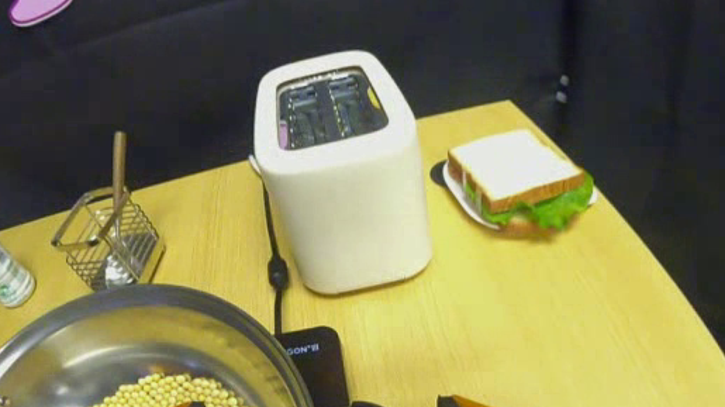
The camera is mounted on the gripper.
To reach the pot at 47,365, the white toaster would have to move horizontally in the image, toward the left.
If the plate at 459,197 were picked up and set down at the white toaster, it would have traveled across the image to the left.
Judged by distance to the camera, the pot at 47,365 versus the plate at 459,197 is closer.
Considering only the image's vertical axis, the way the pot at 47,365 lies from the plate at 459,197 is down.
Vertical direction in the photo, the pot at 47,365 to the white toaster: up.
